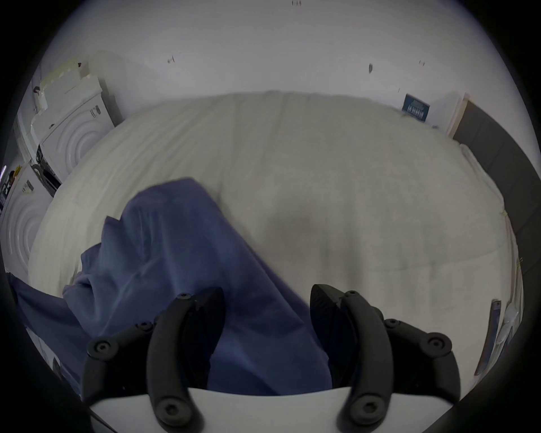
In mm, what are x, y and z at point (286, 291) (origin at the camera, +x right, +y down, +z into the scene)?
(14, 65, 129)

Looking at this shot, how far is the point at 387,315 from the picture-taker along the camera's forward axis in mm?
106

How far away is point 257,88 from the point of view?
60.5 cm

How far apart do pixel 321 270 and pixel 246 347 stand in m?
0.09

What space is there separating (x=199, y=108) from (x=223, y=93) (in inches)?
12.99

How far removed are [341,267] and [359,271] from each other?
0.02 metres

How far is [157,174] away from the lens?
0.23 m

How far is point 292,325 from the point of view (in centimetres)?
10.8

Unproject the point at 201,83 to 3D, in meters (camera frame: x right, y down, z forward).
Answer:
(-0.356, -0.691, 0.590)

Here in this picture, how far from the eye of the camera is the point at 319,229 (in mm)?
160

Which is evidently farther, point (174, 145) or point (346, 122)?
point (346, 122)

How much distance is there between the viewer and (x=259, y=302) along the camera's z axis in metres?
0.12

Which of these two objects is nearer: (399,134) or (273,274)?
(273,274)

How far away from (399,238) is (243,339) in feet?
0.63

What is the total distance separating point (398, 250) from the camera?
5.52 inches

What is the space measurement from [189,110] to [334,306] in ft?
2.09

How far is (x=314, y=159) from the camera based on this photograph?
226mm

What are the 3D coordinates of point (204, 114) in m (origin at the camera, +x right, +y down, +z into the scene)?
(-0.195, -0.303, 0.384)

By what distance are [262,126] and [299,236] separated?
0.25 m

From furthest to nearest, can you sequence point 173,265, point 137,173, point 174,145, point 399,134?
point 399,134 → point 174,145 → point 137,173 → point 173,265

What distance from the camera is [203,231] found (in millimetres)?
153

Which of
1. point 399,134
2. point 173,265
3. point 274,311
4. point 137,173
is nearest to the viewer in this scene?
point 274,311

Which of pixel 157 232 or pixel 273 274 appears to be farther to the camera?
pixel 157 232
